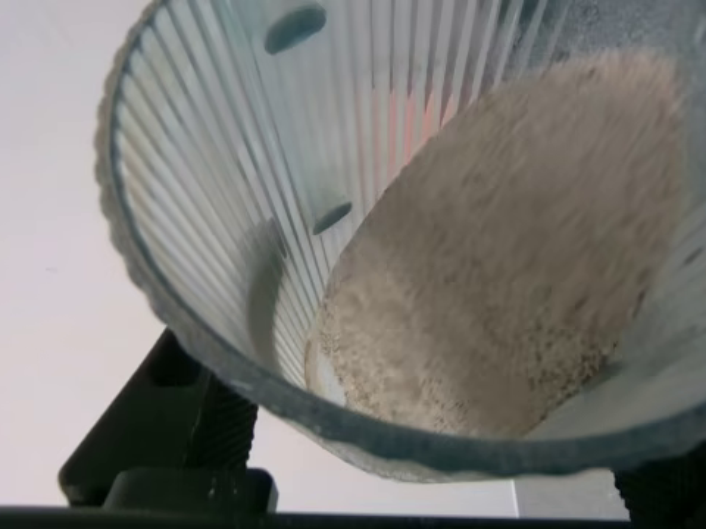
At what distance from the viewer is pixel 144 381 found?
0.274ft

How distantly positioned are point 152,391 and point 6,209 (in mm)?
410

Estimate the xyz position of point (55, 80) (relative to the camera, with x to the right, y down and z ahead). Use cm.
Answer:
(-23.6, -14.7, 38.7)

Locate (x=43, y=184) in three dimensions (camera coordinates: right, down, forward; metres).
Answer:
(-0.251, -0.065, 0.397)

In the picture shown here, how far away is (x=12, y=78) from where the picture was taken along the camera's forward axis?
390 mm

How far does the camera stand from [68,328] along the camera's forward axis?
40.7 cm

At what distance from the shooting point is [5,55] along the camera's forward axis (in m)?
0.389

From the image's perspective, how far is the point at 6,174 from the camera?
1.306ft

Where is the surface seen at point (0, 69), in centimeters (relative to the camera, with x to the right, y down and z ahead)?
(-28.1, -15.6, 39.1)

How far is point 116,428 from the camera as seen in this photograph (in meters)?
0.077

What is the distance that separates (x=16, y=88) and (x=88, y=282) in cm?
16.4

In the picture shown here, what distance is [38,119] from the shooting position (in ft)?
1.285

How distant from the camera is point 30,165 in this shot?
1.299ft

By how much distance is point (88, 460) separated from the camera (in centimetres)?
7.3
